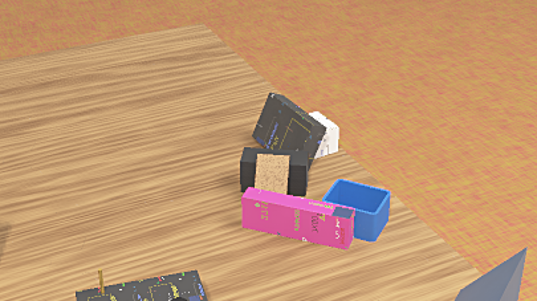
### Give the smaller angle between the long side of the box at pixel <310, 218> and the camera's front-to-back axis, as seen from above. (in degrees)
70

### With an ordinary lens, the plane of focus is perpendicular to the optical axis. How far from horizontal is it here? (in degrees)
59

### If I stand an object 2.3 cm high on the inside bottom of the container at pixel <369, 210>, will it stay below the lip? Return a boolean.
true

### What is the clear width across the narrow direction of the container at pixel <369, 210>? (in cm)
5.3

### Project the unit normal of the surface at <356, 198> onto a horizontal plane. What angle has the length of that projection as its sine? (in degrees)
90

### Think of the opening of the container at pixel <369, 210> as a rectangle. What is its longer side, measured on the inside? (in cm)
6.6

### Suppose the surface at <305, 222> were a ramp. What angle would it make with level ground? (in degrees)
90

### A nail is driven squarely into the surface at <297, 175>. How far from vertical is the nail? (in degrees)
90

